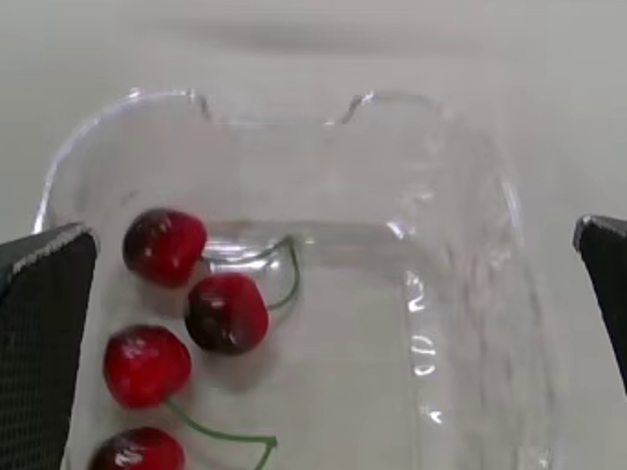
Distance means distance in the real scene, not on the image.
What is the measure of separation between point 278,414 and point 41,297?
20.8 centimetres

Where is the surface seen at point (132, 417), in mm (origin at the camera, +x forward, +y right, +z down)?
(267, -67, 67)

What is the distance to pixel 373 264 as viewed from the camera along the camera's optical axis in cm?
30.8

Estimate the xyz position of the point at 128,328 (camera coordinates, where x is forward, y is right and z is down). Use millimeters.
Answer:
(259, -67, 34)

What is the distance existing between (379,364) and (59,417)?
8.50 inches

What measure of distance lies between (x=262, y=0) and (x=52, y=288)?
1.056 feet

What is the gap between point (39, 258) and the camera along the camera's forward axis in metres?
0.079

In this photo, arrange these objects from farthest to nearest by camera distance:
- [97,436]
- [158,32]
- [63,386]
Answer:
[158,32], [97,436], [63,386]

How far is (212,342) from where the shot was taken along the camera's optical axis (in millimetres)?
266

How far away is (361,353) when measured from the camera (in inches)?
11.43

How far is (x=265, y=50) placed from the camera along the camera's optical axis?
359mm

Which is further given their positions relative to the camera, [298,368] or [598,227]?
[298,368]

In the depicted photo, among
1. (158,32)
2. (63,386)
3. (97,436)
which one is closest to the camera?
(63,386)

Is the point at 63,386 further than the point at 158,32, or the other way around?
the point at 158,32

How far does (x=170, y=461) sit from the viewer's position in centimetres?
24.3

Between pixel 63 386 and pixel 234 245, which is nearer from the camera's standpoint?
pixel 63 386

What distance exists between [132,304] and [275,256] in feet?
0.205

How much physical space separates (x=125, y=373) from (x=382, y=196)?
0.458 ft

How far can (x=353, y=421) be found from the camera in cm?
27.7

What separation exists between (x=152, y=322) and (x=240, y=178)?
78 mm

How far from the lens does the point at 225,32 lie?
363 mm

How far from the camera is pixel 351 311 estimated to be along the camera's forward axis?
0.980ft

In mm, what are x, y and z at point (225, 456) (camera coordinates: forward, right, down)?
(268, -33, 81)
